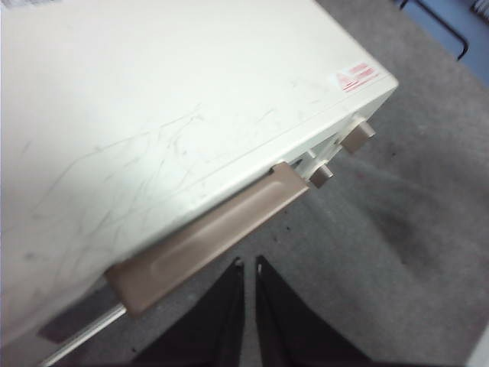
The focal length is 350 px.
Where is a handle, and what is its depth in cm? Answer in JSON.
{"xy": [143, 278], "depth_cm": 18.0}
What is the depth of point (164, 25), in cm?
26.1
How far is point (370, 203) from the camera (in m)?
0.50
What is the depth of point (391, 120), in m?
0.61
